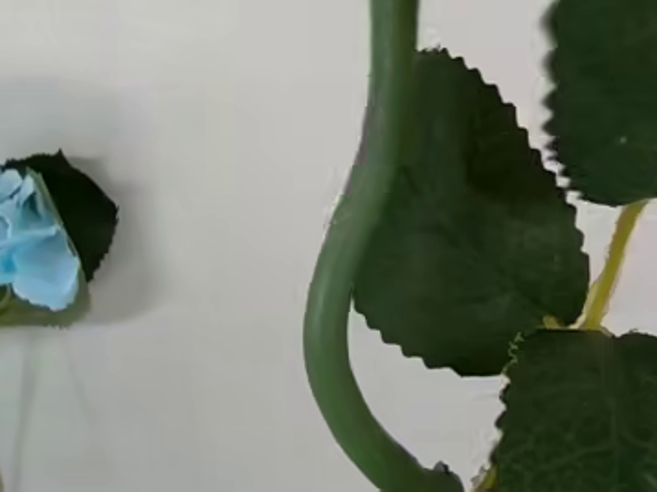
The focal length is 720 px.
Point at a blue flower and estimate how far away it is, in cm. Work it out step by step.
Pixel: (35, 254)
Endpoints: (40, 191), (40, 305)
Apparent size = 305 - 191 = 114 px
Actual size ≈ 6.1 cm
Distance from the camera = focal length * actual size / apparent size = 720 * 6.1 / 114 = 38.5 cm
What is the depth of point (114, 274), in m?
0.428
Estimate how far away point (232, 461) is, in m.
0.453
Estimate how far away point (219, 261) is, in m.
0.419
